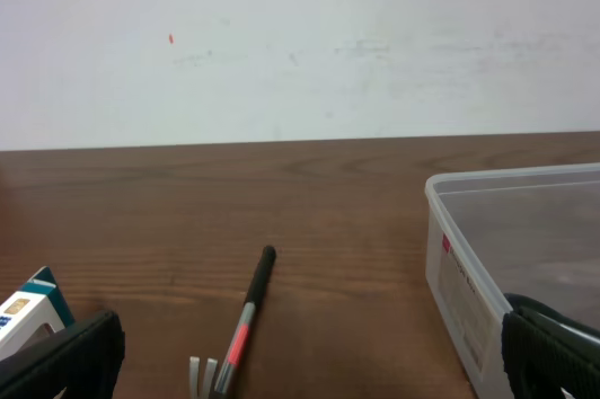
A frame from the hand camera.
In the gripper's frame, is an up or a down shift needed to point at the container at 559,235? down
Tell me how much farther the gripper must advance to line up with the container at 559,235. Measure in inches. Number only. 9.3
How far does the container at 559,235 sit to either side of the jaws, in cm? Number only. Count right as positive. +23.5
